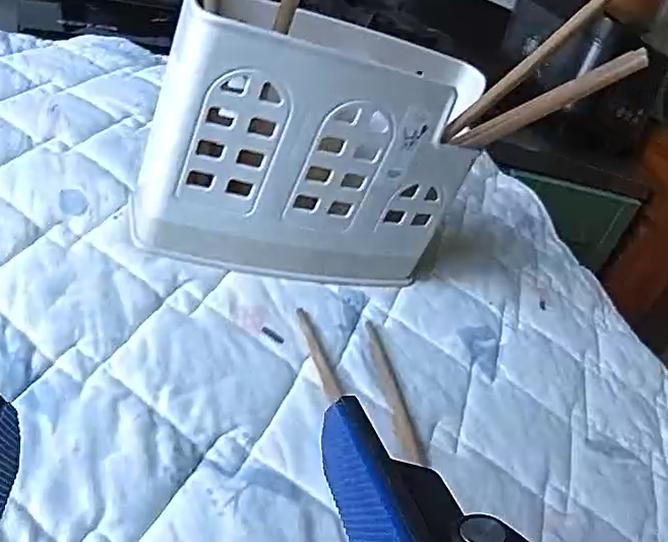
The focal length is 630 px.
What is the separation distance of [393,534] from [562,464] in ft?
1.016

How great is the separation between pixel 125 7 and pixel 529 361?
643 millimetres

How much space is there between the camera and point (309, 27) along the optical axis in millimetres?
344

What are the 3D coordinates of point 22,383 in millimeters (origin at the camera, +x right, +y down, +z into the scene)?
(-131, 50, 243)

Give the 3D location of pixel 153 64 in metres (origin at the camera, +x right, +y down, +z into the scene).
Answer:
(-0.165, -0.197, 0.554)

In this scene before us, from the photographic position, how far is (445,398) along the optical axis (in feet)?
1.166

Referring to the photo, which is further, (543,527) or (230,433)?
(543,527)

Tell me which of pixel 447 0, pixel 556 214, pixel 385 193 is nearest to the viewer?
pixel 385 193

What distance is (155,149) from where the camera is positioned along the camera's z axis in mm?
328

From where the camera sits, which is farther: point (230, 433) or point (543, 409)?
point (543, 409)

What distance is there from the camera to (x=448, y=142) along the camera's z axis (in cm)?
36.5

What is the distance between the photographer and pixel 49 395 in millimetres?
245

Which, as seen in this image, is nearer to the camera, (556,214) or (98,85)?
(98,85)

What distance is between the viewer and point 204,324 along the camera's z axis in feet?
1.049

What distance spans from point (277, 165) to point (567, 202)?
814mm

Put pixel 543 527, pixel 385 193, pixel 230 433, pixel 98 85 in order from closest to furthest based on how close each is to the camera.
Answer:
pixel 230 433, pixel 543 527, pixel 385 193, pixel 98 85

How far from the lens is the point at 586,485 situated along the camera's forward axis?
34.6 centimetres

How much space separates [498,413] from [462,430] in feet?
0.120

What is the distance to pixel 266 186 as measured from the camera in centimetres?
33.8

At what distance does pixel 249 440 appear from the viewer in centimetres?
27.5

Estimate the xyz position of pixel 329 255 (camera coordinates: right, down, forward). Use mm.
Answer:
(-2, -9, 384)

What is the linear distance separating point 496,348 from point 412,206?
0.116 m

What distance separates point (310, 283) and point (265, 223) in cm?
5.5
